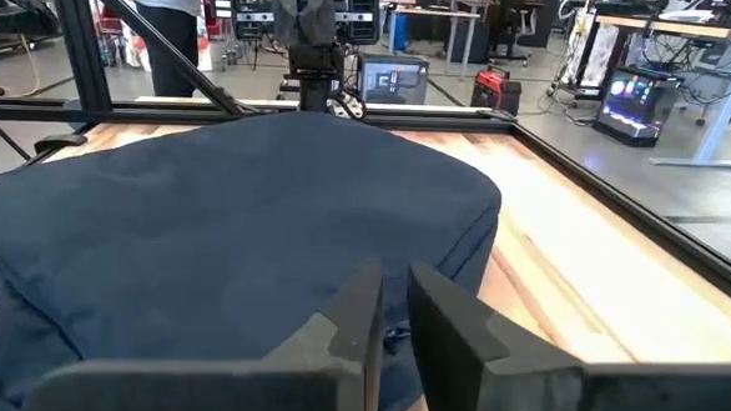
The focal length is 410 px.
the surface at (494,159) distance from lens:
0.639 m.
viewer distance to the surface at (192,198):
0.271 m.
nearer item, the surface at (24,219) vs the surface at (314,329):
The surface at (314,329).
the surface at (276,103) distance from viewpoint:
0.774 m.
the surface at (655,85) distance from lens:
2.975 m.
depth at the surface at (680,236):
0.431 m.
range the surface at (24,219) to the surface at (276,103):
0.579 m.
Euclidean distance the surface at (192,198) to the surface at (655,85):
3.602 m.
